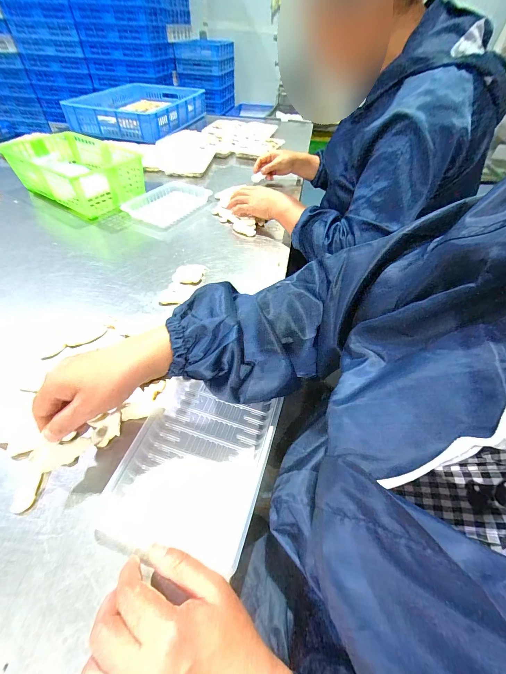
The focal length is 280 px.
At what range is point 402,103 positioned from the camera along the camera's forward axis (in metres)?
0.463

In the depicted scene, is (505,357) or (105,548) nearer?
(505,357)

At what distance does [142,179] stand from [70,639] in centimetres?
86.2

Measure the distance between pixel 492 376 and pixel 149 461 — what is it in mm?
324

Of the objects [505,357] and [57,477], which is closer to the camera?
[505,357]

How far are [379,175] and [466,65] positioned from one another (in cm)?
20.5

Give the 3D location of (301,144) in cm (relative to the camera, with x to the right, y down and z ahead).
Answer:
(24.4, -96.3, 138.0)

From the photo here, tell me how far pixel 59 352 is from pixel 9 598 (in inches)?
10.92

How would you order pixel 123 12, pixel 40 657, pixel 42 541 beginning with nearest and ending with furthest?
pixel 40 657 < pixel 42 541 < pixel 123 12

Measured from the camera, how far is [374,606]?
14.4cm

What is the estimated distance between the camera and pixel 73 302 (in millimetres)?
475

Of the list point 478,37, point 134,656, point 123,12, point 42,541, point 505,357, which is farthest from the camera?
point 123,12

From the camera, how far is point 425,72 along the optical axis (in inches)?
17.93

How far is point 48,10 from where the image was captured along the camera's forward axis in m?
1.625

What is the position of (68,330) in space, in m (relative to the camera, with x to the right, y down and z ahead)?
(-0.290, -0.010, 0.433)

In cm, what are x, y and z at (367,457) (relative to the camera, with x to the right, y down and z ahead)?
(7.4, 7.8, 17.8)

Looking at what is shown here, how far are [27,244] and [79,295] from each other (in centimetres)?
24.0

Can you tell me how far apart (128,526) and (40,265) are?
52.6 cm

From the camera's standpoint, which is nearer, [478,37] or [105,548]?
[105,548]

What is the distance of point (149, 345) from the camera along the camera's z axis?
0.264 metres

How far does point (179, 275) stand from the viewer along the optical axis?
54.1 centimetres

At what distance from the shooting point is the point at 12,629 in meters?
0.232

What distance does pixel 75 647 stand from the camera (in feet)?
0.745
